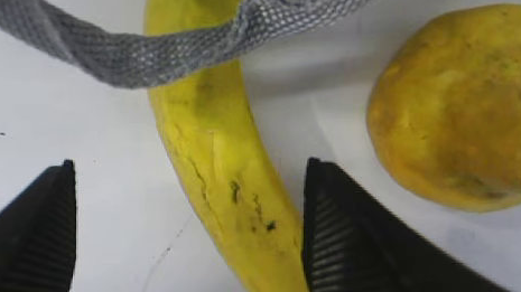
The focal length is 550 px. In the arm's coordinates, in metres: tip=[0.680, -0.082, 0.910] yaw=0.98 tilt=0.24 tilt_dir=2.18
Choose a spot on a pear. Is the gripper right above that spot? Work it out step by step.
Pear: pixel (461, 104)
Where the gripper would land: (168, 125)
Offset right in the picture ~ 0.084 m
Offset up in the picture ~ 0.011 m
Picture right, in the arm's axes = (cos(yaw), sin(yaw)) = (cos(0.98), sin(0.98)) = (0.557, 0.830)
Picture up, in the arm's axes = (-sin(yaw), cos(yaw)) = (-0.830, 0.557)
Move = offset right * picture right + offset up * picture up = 0.084 * (0.557, 0.830) + 0.011 * (-0.830, 0.557) = (0.038, 0.076) m
New position = tip + move = (0.680, -0.082) + (0.038, 0.076) = (0.718, -0.006) m
Distance to move = sqrt(0.038**2 + 0.076**2) = 0.085 m
Lined up (within 0.02 m)? 0.085 >= 0.02, so no
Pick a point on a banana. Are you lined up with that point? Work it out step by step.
Banana: pixel (213, 104)
Where the gripper would land: (168, 125)
Offset right in the picture ~ 0.014 m
Offset up in the picture ~ 0.007 m
Picture right, in the arm's axes = (cos(yaw), sin(yaw)) = (cos(0.98), sin(0.98)) = (0.557, 0.830)
Picture up, in the arm's axes = (-sin(yaw), cos(yaw)) = (-0.830, 0.557)
Move = offset right * picture right + offset up * picture up = 0.014 * (0.557, 0.830) + 0.007 * (-0.830, 0.557) = (0.002, 0.016) m
New position = tip + move = (0.680, -0.082) + (0.002, 0.016) = (0.682, -0.066) m
Distance to move = sqrt(0.002**2 + 0.016**2) = 0.016 m
Lined up (within 0.02 m)? 0.016 < 0.02, so yes
